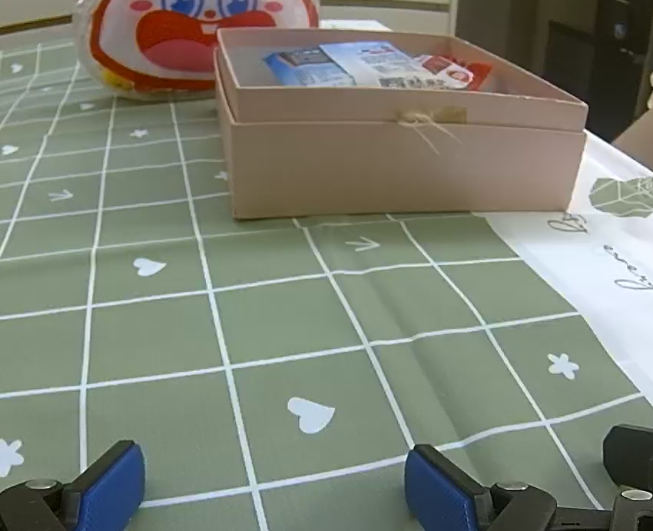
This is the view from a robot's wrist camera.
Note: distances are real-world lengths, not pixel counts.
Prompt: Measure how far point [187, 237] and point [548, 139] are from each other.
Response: About 20.1cm

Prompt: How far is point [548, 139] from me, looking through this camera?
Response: About 30.1cm

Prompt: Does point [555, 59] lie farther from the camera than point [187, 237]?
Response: Yes

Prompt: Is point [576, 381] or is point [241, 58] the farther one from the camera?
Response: Point [241, 58]

